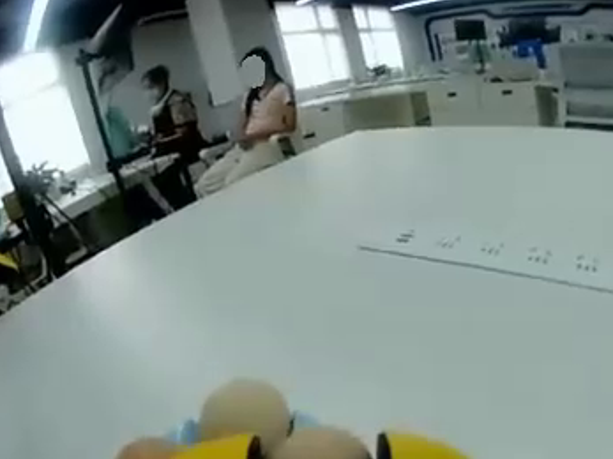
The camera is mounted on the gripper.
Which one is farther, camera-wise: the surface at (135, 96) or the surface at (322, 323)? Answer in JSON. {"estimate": "surface at (135, 96)"}
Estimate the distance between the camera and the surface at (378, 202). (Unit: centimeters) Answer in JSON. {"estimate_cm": 43.6}
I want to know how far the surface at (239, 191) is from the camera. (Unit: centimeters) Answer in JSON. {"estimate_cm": 67.2}
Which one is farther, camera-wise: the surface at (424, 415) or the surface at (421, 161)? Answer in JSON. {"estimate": "surface at (421, 161)"}
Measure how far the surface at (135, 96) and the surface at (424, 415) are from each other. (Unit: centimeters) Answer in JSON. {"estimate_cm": 478.0}
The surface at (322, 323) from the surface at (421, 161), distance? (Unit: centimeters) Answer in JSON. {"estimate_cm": 40.8}
